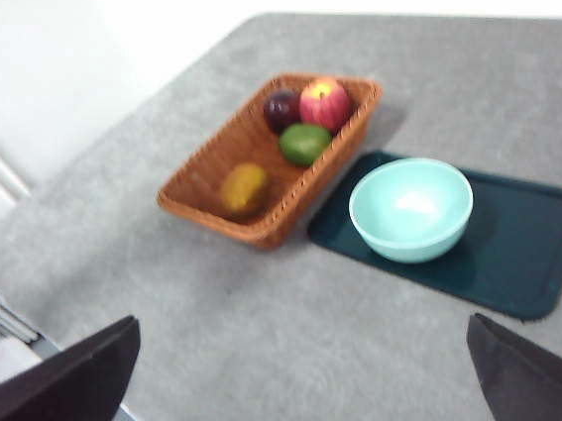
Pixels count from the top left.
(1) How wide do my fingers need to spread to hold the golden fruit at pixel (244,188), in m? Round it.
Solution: 0.06 metres
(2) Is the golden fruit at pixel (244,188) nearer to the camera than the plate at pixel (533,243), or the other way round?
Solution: the plate
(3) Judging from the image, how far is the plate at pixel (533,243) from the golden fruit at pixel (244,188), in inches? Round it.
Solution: 13 inches
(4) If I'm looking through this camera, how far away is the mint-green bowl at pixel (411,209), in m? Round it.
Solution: 0.50 metres
